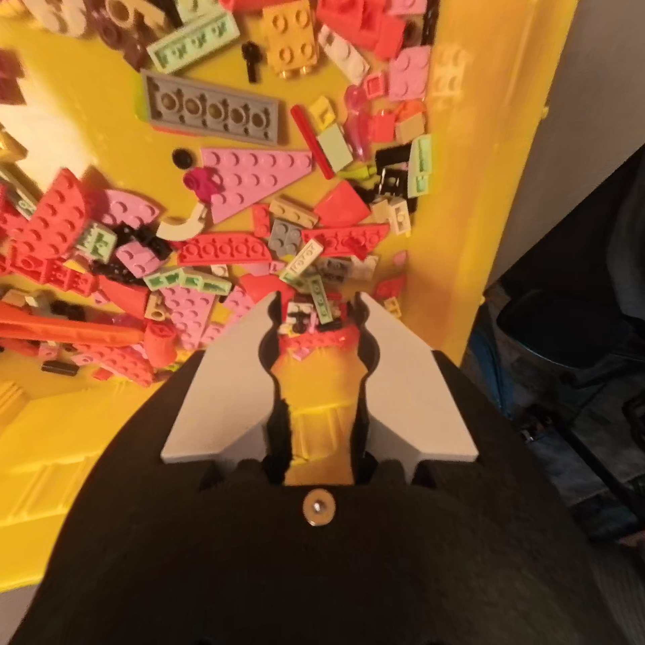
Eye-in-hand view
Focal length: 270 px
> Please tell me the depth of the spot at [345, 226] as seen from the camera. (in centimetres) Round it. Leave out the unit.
15
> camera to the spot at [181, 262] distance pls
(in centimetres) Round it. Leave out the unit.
14
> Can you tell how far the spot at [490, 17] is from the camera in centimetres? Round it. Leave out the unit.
8
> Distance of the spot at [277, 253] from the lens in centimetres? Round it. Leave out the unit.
15
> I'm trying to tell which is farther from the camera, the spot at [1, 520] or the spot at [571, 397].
spot at [571, 397]
